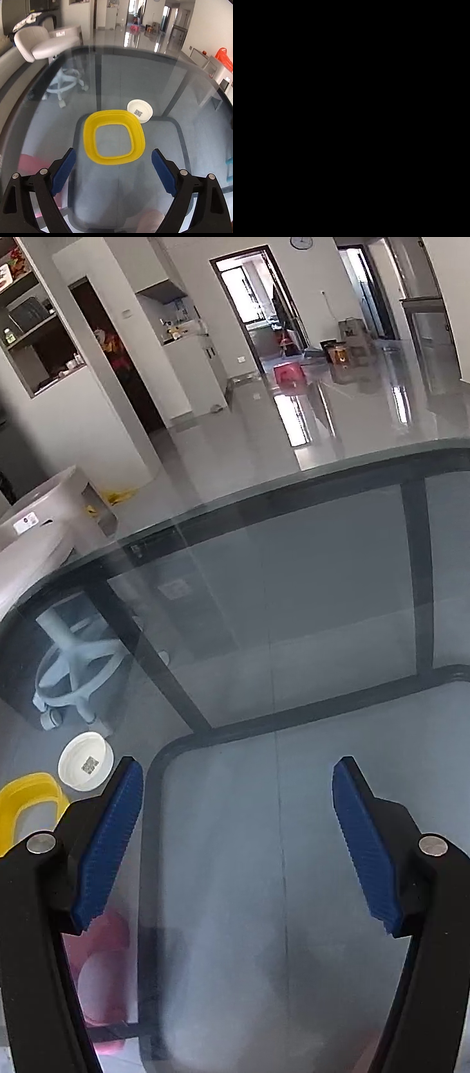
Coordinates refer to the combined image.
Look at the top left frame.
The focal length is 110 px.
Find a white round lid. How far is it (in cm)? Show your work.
Position in the image: (140, 110)
Opposite edges: (130, 100), (150, 118)
Apparent size = sqrt((150 - 130)^2 + (118 - 100)^2) = 27 px
Actual size: about 4.1 cm
Distance from the camera = focal length * actual size / apparent size = 110 * 4.1 / 27 = 16.7 cm
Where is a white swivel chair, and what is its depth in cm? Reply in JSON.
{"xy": [42, 45], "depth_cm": 45.0}
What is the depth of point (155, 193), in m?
0.119
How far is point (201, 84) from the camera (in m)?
0.315
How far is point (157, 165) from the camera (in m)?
0.092
